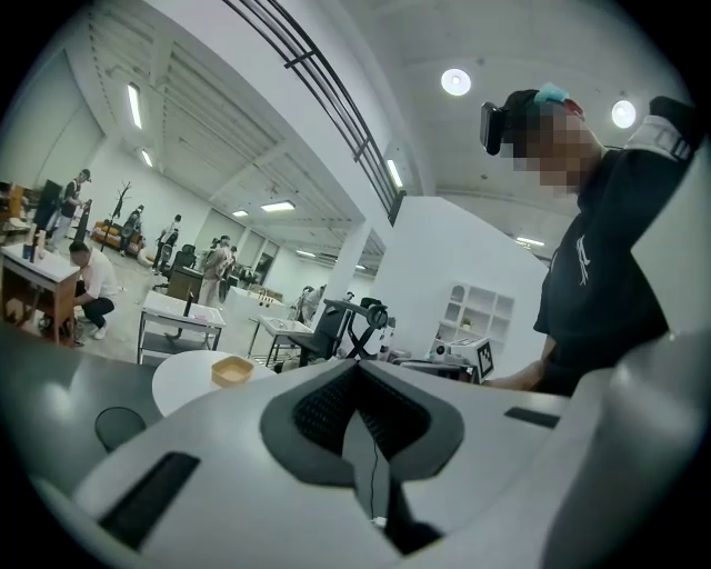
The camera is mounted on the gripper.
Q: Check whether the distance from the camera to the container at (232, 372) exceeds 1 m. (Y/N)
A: N
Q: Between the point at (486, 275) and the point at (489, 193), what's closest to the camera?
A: The point at (486, 275)
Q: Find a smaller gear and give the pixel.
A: This image doesn't seem to have a smaller gear in it.
